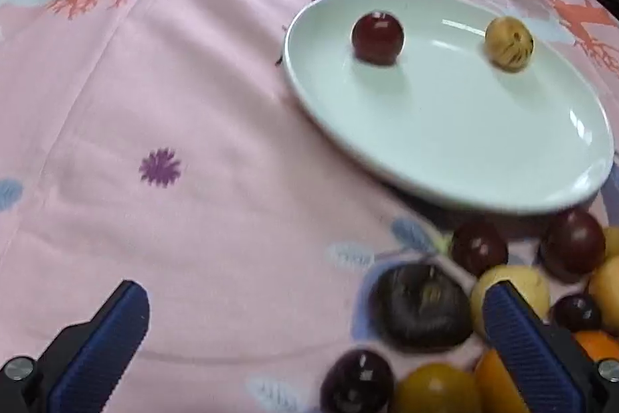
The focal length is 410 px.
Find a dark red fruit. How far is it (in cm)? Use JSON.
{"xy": [377, 38], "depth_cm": 29.0}
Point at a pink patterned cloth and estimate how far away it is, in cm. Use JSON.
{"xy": [112, 114], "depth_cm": 25.0}
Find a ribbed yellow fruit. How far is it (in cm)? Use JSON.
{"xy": [509, 43], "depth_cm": 31.6}
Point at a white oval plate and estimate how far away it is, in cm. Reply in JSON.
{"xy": [448, 136], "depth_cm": 26.4}
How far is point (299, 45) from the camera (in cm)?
27.9
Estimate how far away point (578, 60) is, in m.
0.379
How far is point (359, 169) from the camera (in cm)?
23.5
